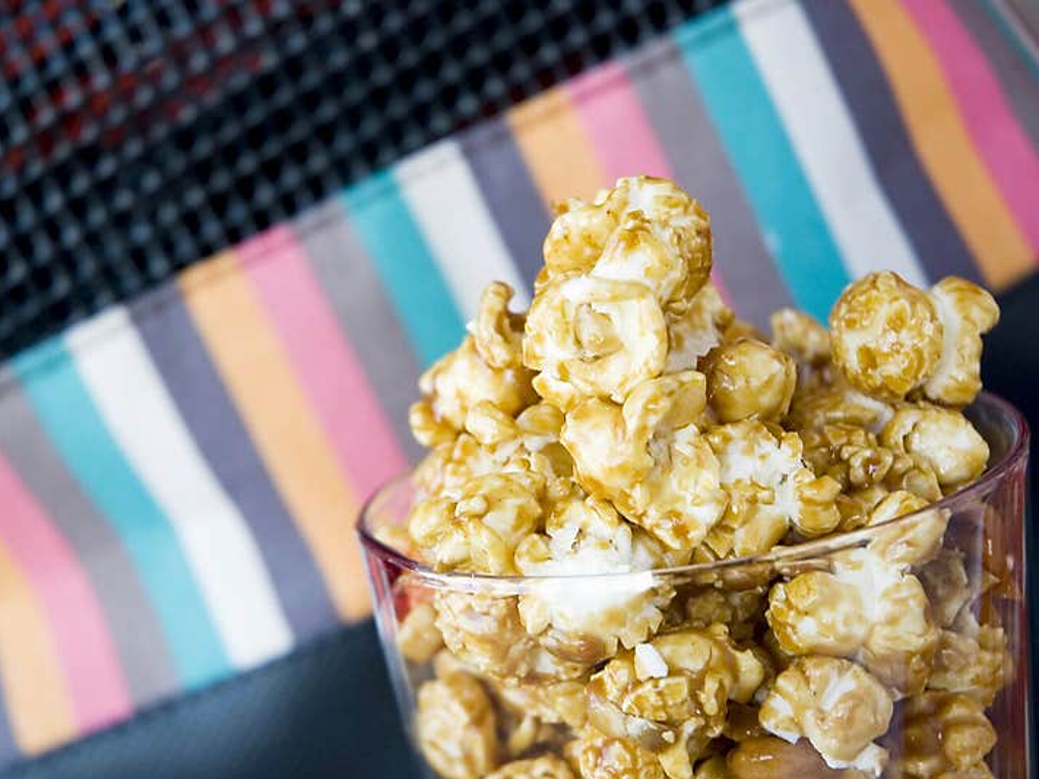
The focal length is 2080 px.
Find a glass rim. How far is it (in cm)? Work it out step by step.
Pixel: (735, 561)
Opposite edges: (367, 550), (1022, 462)
Apparent span = √((1022 − 367)² + (550 − 462)²) = 661 px
Physical span ≈ 8.4 cm
Depth = focal length × physical span / apparent span = 2080 × 8.4 / 661 = 26.4 cm
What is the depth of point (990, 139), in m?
0.374
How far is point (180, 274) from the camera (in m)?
0.387
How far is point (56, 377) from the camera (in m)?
0.386
